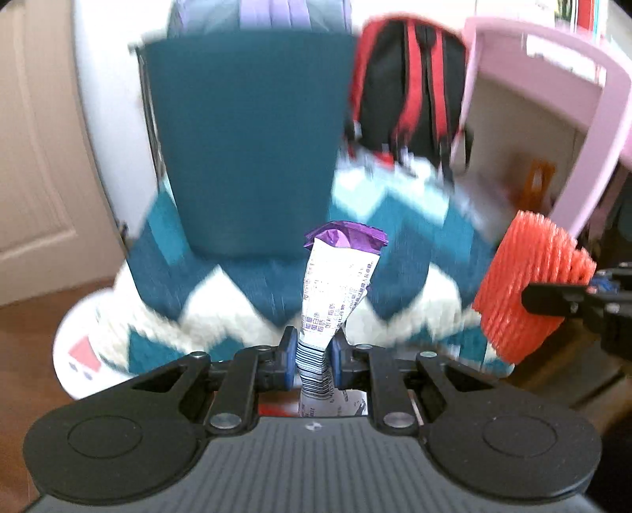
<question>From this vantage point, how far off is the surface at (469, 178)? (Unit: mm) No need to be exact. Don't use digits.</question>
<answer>Eight hundred thirty-five millimetres</answer>
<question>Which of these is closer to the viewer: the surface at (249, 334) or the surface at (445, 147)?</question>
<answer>The surface at (249, 334)</answer>
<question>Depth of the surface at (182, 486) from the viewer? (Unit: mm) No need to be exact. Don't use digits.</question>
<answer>Thirty-eight millimetres</answer>
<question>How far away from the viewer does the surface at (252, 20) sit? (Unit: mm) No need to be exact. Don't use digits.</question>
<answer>Three hundred fifty-three millimetres</answer>
